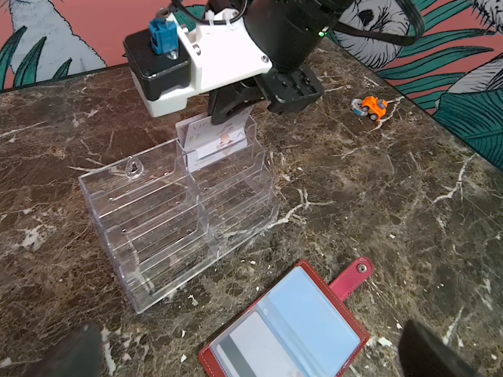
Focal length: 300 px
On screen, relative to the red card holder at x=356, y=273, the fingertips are lower.
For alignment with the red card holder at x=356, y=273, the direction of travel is right.
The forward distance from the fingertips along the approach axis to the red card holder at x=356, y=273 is 0.20m.
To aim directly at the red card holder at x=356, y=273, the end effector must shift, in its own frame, down.
